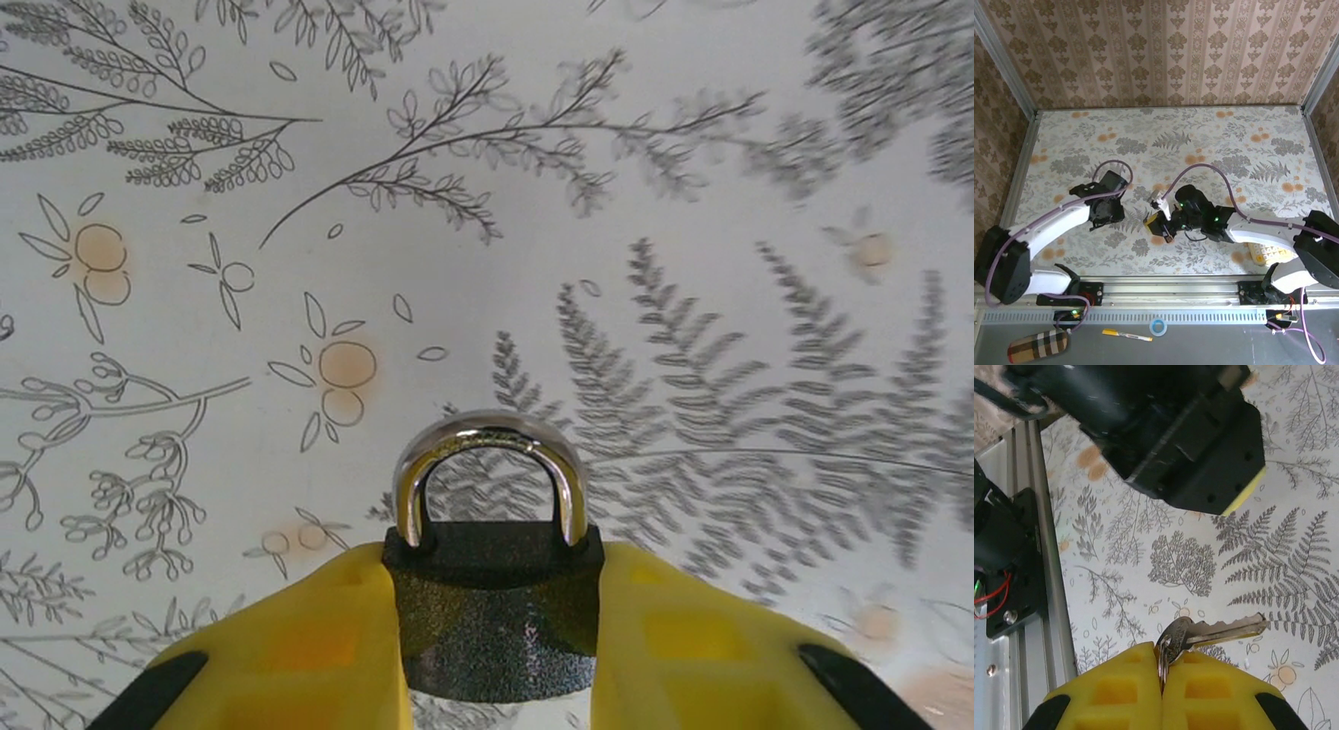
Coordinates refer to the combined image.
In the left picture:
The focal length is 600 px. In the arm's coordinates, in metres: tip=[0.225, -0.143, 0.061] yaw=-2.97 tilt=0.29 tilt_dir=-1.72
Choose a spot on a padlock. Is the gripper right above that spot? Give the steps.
Padlock: at (492, 586)
Going straight down, the gripper lands at: (503, 582)
Gap right in the image ≈ -0.003 m
Gap up in the image ≈ 0.008 m
Image right, in the arm's axes = (cos(yaw), sin(yaw)) = (cos(-2.97), sin(-2.97)) = (-0.985, -0.171)
Image up, in the arm's axes = (-sin(yaw), cos(yaw)) = (0.171, -0.985)
Move = gap right · image right + gap up · image up = -0.003 · (-0.985, -0.171) + 0.008 · (0.171, -0.985) = (0.004, -0.007) m
New position = tip + move = (0.225, -0.143) + (0.004, -0.007) = (0.229, -0.150) m
Length of the move = √(0.004² + (-0.007)²) = 0.008 m
Lined up (within 0.02 m)? 0.008 < 0.02, so yes
